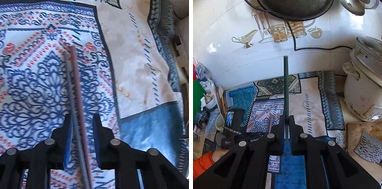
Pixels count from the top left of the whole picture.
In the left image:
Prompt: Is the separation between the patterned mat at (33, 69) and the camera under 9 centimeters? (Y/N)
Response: N

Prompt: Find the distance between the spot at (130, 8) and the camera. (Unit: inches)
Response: ~9.6 inches

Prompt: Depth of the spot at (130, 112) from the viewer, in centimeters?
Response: ~18.3 centimeters

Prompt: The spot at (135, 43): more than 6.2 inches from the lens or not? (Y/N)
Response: Y

